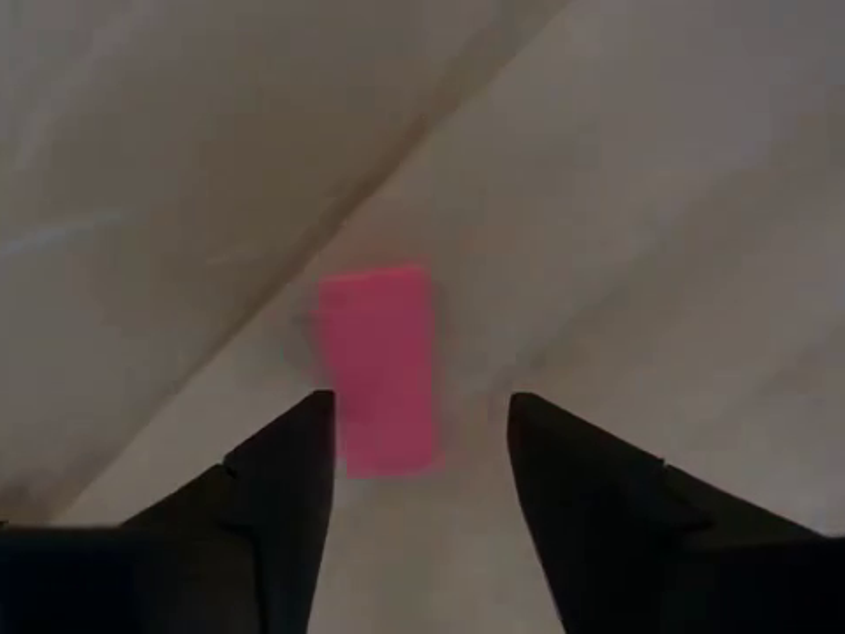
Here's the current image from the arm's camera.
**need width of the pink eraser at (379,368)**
Probably around 2.1 centimetres.

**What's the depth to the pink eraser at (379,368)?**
It's 11.6 centimetres away.

